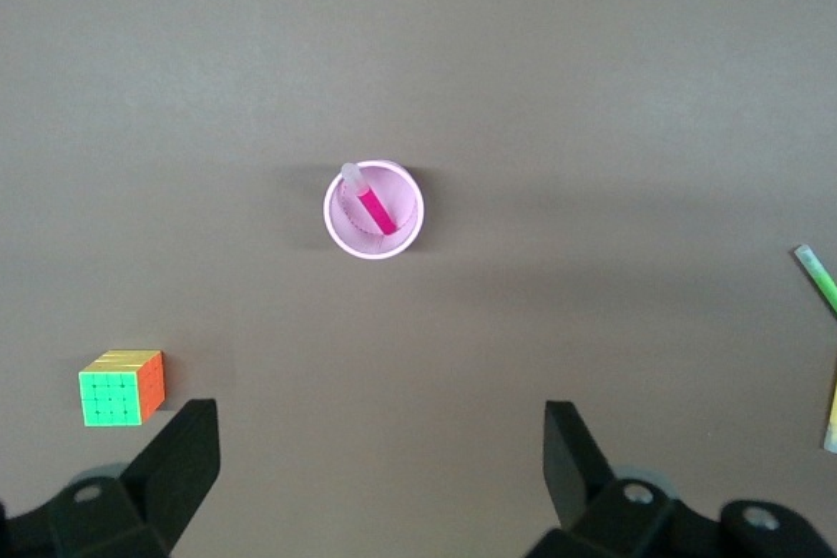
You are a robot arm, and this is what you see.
Which way should I jog the tool to line it up with the pink cup located at x=352, y=229, left or right?
Left.
How far above or below the gripper's pointing line does the pink cup located at x=352, y=229 sit in the in-hand camera in m?
Up: 0.022 m.
Forward gap along the tool axis between gripper tips and the pink cup located at x=352, y=229 in m?
0.410 m.
